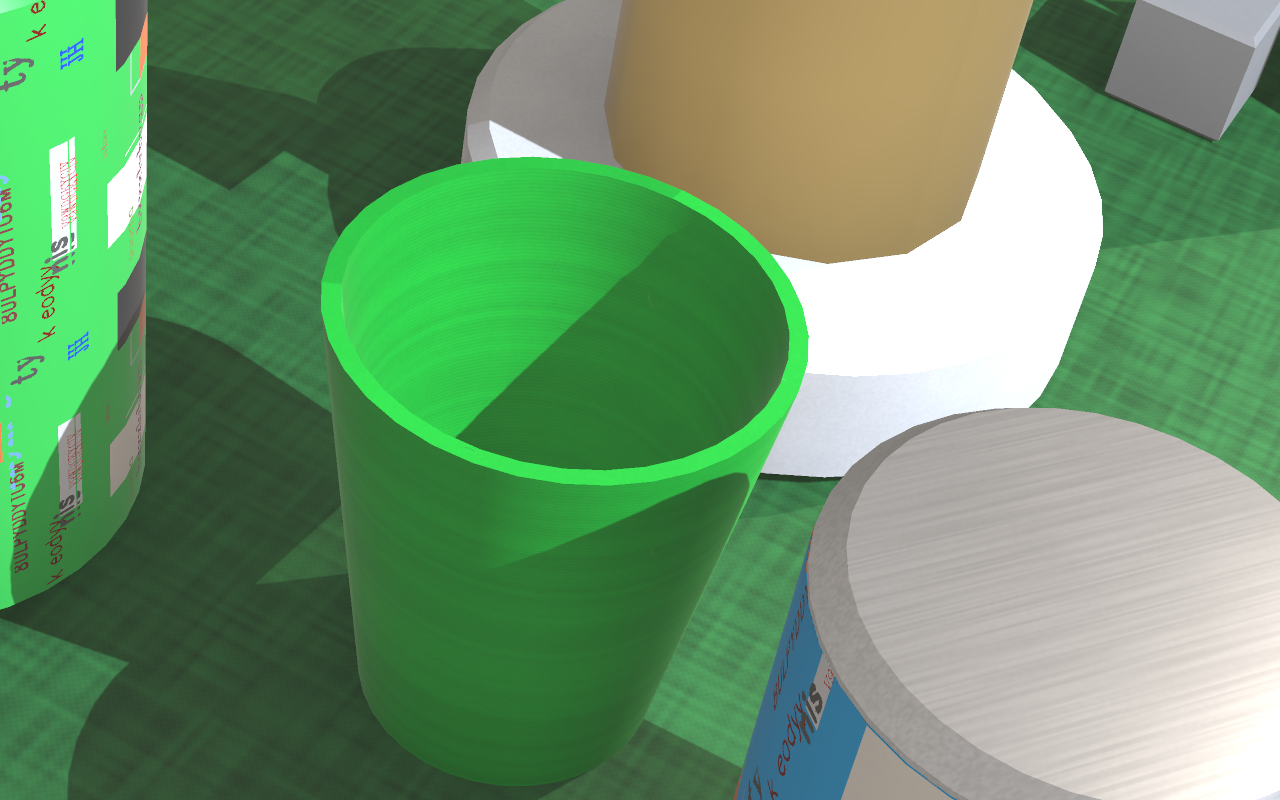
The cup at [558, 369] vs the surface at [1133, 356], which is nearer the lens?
That's the cup at [558, 369].
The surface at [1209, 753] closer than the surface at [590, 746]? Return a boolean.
true
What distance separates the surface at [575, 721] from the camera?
Approximately 0.372m.
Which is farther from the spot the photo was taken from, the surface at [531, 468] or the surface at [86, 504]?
Farther: the surface at [86, 504]
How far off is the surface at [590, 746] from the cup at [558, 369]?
That's roughly 0.064m.
